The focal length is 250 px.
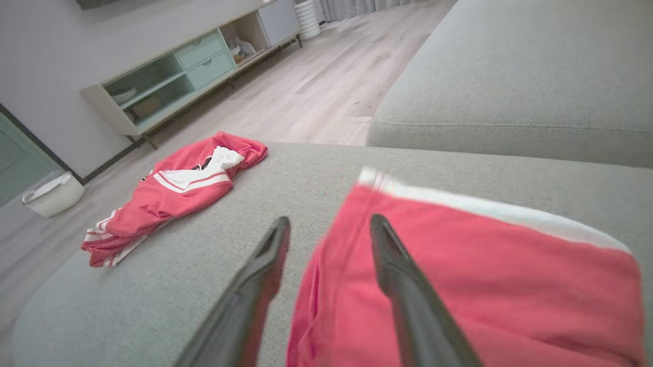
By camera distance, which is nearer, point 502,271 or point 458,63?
point 502,271

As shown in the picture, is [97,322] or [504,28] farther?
[504,28]

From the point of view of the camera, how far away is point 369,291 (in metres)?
0.199

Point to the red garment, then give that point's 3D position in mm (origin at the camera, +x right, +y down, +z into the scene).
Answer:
(510, 276), at (128, 50, 174)

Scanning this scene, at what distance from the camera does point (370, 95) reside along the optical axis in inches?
55.01

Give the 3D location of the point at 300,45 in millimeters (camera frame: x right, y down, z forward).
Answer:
(-295, -1795, 2814)

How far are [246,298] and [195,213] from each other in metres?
0.330

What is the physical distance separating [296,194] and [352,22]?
135.21 inches

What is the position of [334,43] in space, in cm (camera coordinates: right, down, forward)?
(8.0, -161.3, 249.7)

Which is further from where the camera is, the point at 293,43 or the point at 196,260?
the point at 293,43

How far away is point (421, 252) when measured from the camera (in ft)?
0.683

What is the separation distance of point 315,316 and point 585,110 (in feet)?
1.466

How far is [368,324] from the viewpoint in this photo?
0.182 meters

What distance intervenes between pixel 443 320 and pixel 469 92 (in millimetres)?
479

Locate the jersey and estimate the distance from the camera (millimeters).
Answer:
(173, 199), 358 millimeters

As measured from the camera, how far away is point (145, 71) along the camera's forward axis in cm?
186.1

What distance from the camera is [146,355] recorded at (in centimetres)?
22.8

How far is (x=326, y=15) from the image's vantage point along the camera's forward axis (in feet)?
11.211

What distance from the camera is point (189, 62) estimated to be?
6.139 feet
